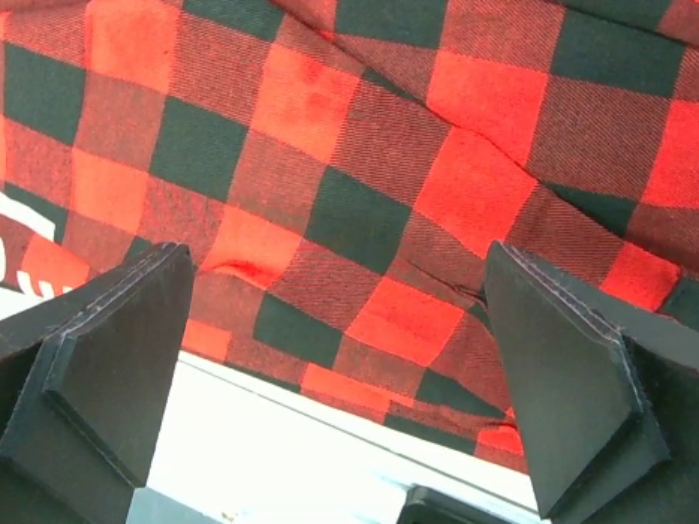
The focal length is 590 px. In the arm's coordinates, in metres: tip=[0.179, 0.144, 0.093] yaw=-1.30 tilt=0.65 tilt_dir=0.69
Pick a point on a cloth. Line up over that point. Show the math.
Cloth: pixel (330, 53)
Going straight down, the gripper lands at: (393, 165)
Gap right in the picture ~ -0.027 m
Gap up in the picture ~ 0.042 m
Picture right, in the arm's axes = (cos(yaw), sin(yaw)) = (cos(-1.30), sin(-1.30)) = (0.267, -0.964)
Picture up, in the arm's axes = (-sin(yaw), cos(yaw)) = (0.964, 0.267)
Move = gap right * picture right + gap up * picture up = -0.027 * (0.267, -0.964) + 0.042 * (0.964, 0.267) = (0.033, 0.037) m
New position = tip + move = (0.179, 0.144) + (0.033, 0.037) = (0.212, 0.181) m
Length of the move = sqrt(0.033**2 + 0.037**2) = 0.050 m
Lined up before the move (within 0.02 m)? 0.050 >= 0.02, so no
